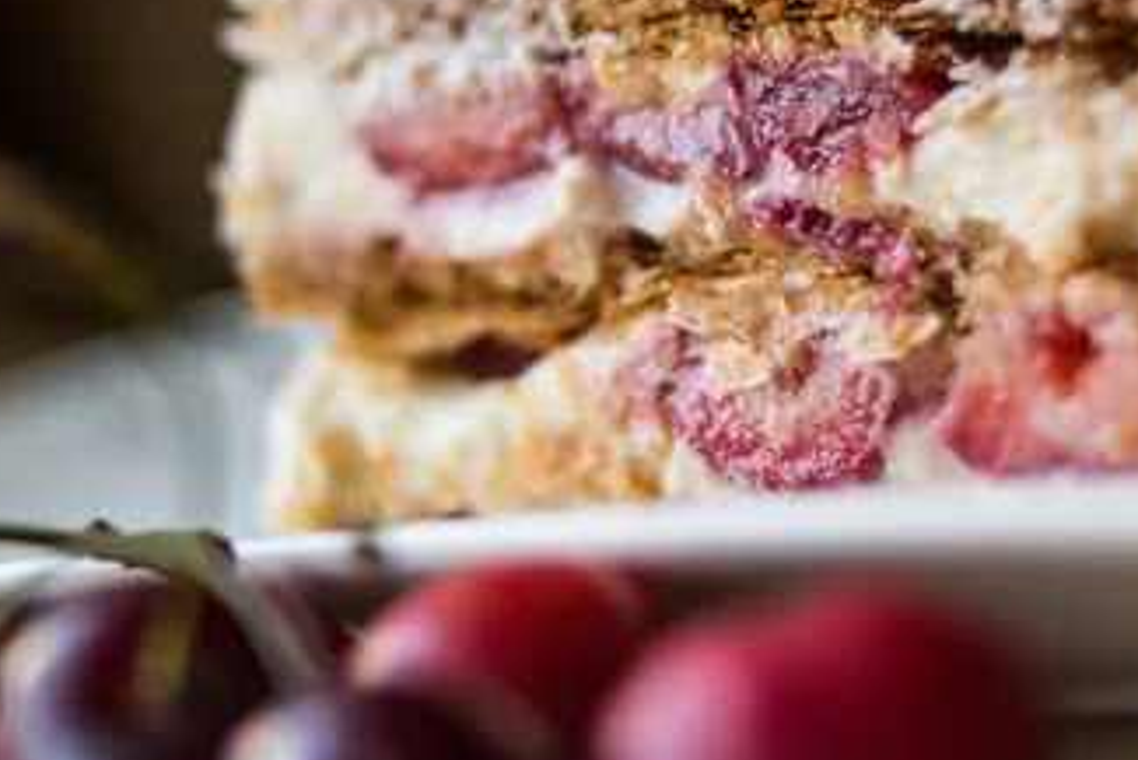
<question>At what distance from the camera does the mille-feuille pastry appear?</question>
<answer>Approx. 25.4 cm.</answer>
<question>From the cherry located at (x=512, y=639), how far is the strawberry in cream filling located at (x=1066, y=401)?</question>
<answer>Approx. 6.5 cm.</answer>
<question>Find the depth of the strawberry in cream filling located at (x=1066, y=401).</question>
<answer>Approx. 25.0 cm.</answer>
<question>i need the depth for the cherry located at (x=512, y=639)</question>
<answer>Approx. 19.7 cm.</answer>
